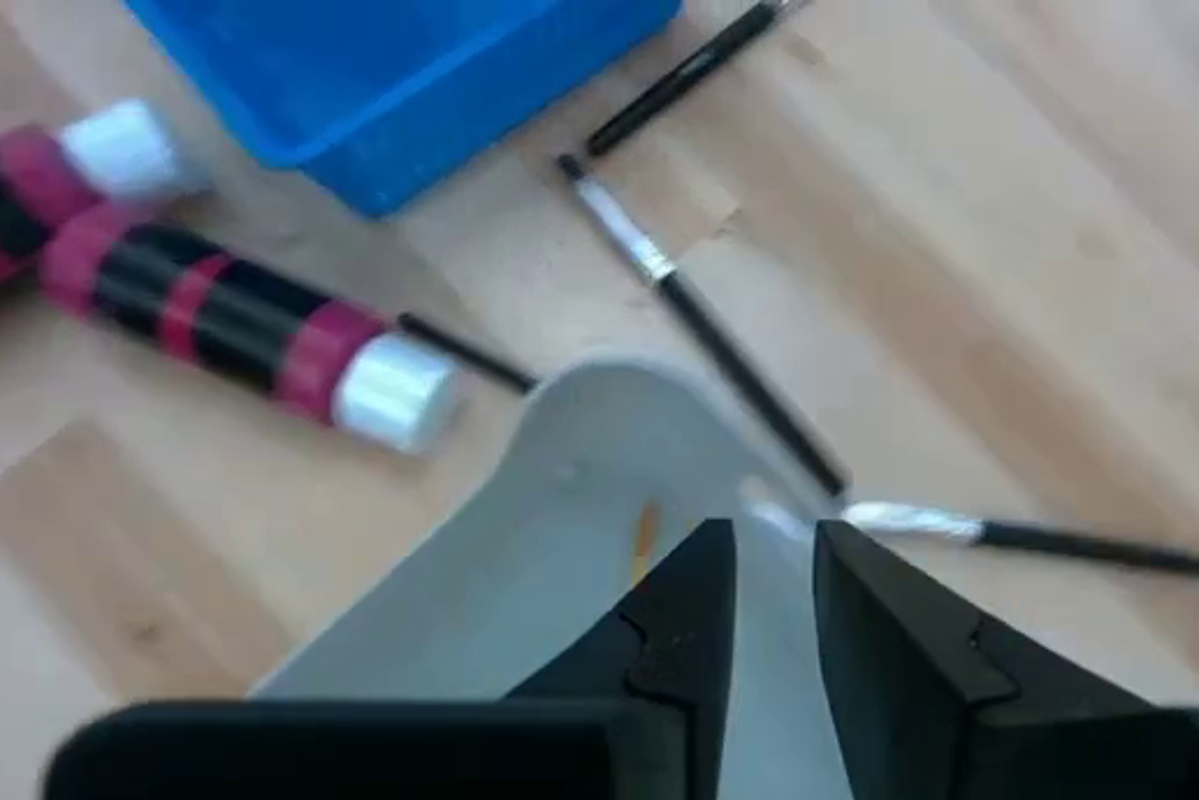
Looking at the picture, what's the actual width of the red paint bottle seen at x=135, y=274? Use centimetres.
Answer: Approximately 2.9 cm
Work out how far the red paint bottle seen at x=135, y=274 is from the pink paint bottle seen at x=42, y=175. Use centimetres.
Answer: Approximately 3.6 cm
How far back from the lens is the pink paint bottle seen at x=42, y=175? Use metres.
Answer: Approximately 0.187 m
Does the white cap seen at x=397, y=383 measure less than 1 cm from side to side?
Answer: No
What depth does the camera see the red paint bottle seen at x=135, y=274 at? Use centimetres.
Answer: Approximately 18.4 cm
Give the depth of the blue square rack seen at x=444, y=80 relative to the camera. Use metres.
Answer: Approximately 0.180 m
